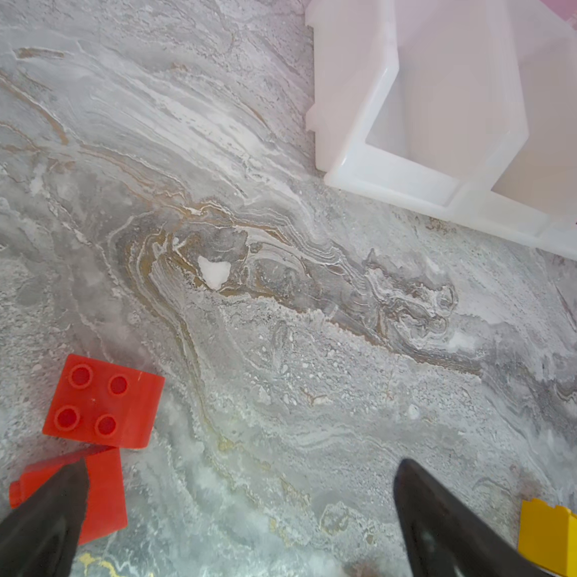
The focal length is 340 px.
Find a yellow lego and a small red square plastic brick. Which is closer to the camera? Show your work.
Yellow lego: pixel (554, 532), depth ≈ 25.8 cm
Small red square plastic brick: pixel (105, 396), depth ≈ 15.3 cm
Comparison: 15.3 < 25.8
Closer: small red square plastic brick
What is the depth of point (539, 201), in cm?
30.7
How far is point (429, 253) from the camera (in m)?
0.289
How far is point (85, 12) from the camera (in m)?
0.201
